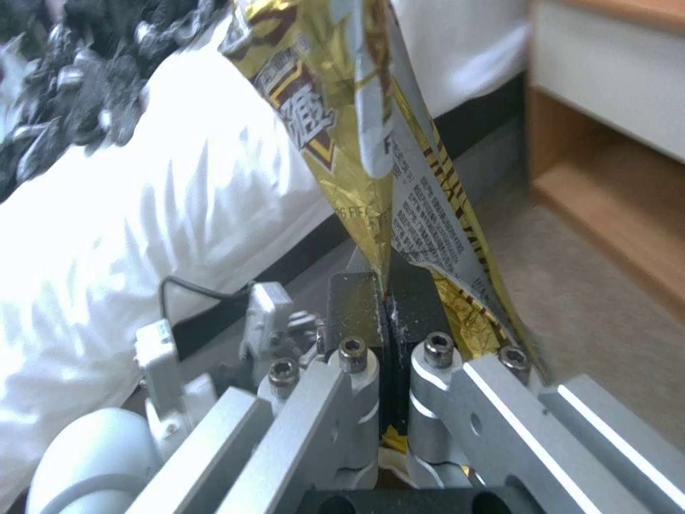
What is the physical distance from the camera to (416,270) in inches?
4.77

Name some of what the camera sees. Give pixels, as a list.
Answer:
- crinkled gold-and-silver foil snack wrapper [371,135]

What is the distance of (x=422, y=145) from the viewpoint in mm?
123

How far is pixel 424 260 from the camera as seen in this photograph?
132mm

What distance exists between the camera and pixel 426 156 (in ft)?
0.41

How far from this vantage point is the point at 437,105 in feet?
2.11

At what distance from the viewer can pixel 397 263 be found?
12.4cm
